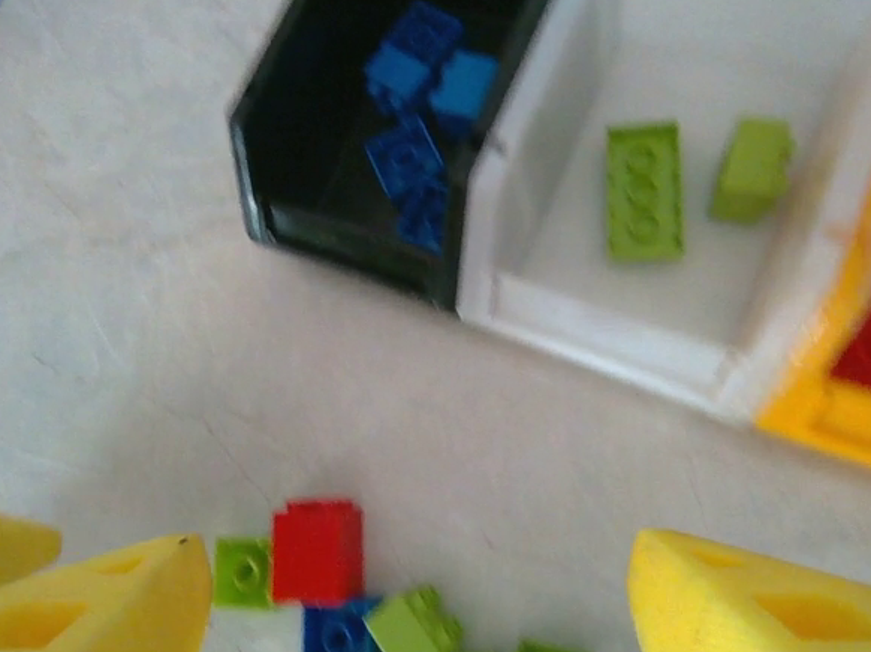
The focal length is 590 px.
From the camera's perspective, should a hand pushing the red lego near [316, 534] sideways toward the gripper start on its left or right side? -> Left
Someone who gets it right says the red lego near [316, 534] is on which side of the gripper in the camera view, left or right? -> Left
